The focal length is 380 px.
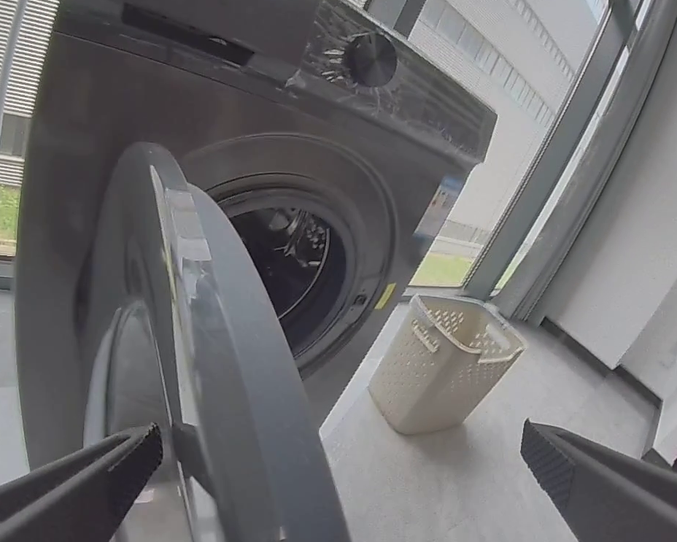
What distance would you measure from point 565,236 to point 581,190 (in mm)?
297

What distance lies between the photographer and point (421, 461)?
1004 mm

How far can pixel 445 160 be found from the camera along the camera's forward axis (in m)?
0.534

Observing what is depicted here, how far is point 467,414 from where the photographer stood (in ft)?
3.920

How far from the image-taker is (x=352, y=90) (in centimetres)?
37.7

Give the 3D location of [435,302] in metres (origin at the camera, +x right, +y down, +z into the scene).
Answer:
(0.301, 0.099, 1.159)

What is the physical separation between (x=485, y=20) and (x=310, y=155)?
1.241 metres

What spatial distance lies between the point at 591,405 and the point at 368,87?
6.991 ft

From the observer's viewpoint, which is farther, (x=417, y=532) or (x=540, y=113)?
(x=540, y=113)

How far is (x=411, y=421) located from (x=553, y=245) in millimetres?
1628

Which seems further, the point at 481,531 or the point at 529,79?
the point at 529,79

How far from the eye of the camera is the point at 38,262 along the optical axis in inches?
12.11

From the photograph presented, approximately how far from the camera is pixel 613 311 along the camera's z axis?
2.144 metres

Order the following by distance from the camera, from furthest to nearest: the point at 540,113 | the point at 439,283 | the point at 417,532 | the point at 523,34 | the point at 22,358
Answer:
the point at 439,283
the point at 540,113
the point at 523,34
the point at 417,532
the point at 22,358

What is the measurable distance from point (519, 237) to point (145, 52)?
227.7 cm

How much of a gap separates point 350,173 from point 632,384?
2.889 m

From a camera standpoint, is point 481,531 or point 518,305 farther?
point 518,305

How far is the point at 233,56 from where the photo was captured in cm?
29.7

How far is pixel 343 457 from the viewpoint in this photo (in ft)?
2.985

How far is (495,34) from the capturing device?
4.074 ft

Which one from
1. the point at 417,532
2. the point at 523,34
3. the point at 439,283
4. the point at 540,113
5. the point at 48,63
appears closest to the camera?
the point at 48,63

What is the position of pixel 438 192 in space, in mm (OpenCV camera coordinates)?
(157, -121, 572)

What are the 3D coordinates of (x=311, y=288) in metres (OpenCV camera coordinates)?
(-0.046, 0.030, 0.644)
